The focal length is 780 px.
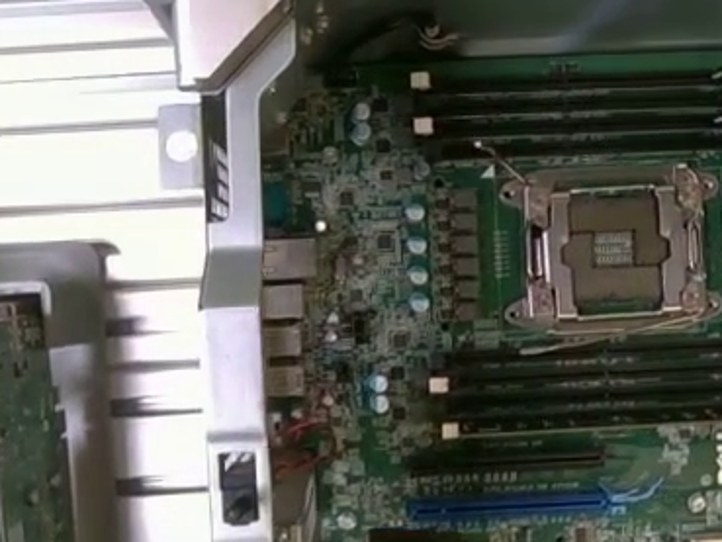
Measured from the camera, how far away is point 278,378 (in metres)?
0.339

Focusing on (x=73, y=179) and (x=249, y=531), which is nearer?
(x=249, y=531)

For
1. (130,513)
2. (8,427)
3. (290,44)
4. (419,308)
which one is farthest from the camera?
(130,513)

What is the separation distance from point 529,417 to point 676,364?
0.072 meters

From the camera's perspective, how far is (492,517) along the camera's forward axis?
35.4cm

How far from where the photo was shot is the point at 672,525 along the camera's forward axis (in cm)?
35.8

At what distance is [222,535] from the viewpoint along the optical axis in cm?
20.5

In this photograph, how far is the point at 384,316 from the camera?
357 mm

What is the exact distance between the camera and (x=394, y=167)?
360 mm

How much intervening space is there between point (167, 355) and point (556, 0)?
0.234 m

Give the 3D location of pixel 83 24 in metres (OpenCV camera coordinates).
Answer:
(-0.136, -0.120, 0.381)

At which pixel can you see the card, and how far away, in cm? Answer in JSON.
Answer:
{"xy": [22, 466], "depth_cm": 31.0}

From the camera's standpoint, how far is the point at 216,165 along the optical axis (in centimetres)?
22.4

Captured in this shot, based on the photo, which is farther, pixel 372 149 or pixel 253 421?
pixel 372 149

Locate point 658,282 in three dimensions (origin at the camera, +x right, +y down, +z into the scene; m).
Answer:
(0.137, 0.006, 0.358)

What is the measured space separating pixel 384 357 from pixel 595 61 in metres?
0.167

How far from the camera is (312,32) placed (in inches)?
12.22

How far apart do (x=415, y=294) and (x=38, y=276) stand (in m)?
0.182
